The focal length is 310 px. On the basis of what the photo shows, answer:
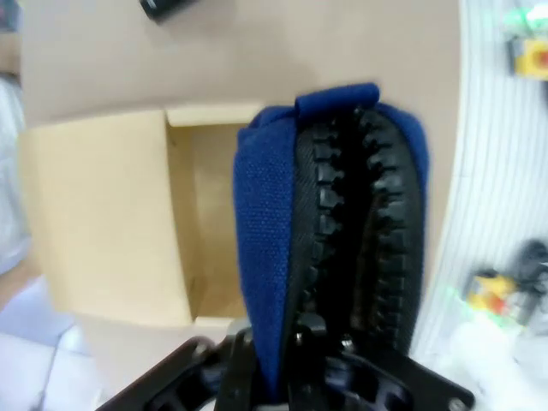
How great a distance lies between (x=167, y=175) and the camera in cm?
27.3

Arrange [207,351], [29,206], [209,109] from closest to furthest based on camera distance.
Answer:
[207,351] → [209,109] → [29,206]

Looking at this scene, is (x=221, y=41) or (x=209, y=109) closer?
(x=209, y=109)

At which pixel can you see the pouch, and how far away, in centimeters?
(266, 223), 9.1 centimeters

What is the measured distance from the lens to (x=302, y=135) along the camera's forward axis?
98 mm

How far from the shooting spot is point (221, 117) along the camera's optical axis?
0.252m

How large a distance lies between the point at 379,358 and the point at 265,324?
0.129ft

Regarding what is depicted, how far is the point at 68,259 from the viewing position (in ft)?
1.013

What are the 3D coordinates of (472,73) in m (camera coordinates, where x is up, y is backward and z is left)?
(0.240, -0.429, -0.347)

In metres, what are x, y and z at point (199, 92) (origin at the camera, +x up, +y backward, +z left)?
(0.132, -0.326, 0.083)

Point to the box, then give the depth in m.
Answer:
(104, 223), 0.291 m

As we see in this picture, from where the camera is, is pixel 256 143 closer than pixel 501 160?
Yes

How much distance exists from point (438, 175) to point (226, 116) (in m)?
0.279

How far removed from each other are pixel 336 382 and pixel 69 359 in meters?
2.424

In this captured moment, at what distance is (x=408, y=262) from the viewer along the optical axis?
94 millimetres

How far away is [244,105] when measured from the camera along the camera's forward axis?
251 mm

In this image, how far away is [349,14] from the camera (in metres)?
0.294

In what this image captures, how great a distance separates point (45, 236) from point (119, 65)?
22.1 centimetres

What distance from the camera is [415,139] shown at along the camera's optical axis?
0.319ft
